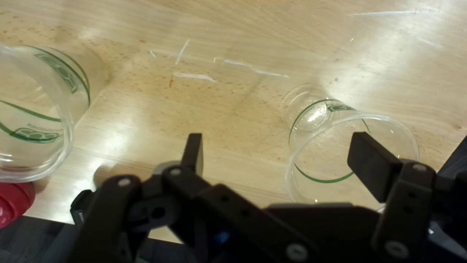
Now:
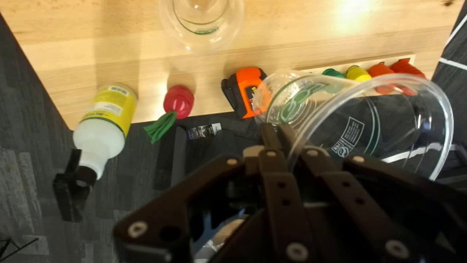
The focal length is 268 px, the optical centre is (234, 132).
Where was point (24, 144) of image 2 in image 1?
out of view
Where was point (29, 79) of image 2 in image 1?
out of view
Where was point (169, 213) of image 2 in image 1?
on the gripper
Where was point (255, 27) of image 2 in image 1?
[148, 138]
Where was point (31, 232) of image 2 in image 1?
out of view
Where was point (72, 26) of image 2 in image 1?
out of view
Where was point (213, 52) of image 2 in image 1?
[80, 147]
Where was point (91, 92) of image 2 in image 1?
out of view
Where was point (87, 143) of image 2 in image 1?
out of view
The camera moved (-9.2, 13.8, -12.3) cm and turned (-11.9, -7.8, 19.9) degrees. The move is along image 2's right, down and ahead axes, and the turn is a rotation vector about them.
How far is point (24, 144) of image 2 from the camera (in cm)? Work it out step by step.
Match in image 1: out of view, so can't triangulate
Depth ≈ 157.0 cm
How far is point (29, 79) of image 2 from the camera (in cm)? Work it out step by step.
Match in image 1: out of view, so can't triangulate
Depth ≈ 133.6 cm
